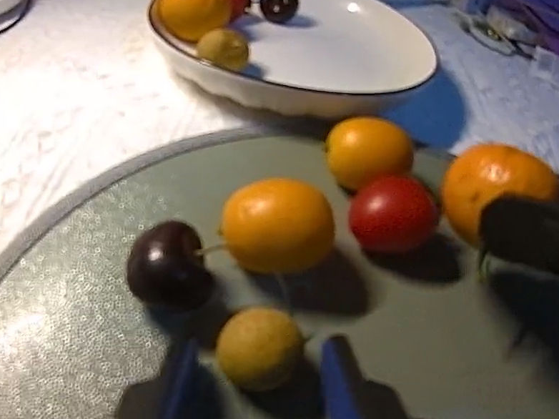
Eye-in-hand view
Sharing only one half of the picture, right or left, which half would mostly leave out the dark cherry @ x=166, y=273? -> right
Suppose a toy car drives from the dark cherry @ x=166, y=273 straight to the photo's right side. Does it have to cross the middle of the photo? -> yes
